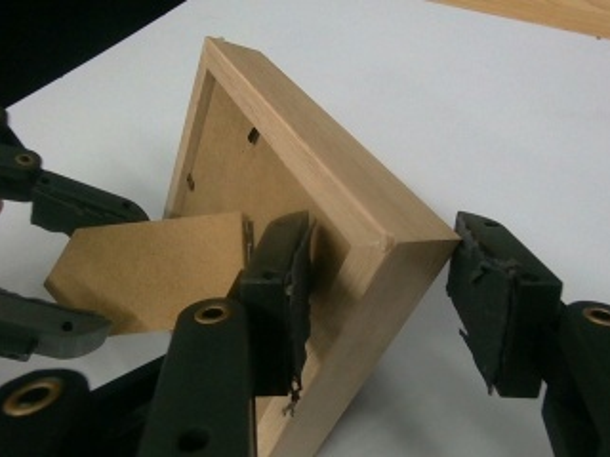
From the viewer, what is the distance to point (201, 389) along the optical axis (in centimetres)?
5.4

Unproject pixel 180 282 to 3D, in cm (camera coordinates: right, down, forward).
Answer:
(-4.1, 1.8, 14.1)

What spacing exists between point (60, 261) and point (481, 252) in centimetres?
15.2

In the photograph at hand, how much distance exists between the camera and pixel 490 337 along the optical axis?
7.4cm

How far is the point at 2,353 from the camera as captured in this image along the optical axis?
0.132 m

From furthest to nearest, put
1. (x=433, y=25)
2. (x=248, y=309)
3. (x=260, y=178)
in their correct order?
(x=433, y=25) > (x=260, y=178) > (x=248, y=309)

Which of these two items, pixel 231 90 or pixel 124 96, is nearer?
pixel 231 90

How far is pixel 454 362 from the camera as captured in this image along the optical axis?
16.3cm

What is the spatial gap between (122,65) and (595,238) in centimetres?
42.5

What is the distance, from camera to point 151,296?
14.5 cm

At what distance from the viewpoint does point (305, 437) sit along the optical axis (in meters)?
0.114

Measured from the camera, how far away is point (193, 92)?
0.168m

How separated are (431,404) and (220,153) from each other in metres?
0.126

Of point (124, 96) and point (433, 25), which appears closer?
point (433, 25)

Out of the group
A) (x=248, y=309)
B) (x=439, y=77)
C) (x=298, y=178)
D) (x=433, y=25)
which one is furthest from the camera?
(x=433, y=25)

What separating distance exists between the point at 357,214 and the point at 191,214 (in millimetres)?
115

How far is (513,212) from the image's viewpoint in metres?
0.196

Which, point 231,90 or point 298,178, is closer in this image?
point 298,178

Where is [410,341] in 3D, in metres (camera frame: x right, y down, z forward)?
(0.046, 0.049, 0.174)

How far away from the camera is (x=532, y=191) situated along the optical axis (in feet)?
0.658

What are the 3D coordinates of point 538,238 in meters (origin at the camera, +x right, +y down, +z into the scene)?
(0.109, 0.005, 0.184)

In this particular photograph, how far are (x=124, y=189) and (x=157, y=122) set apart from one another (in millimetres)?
70

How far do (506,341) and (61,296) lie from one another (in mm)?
155
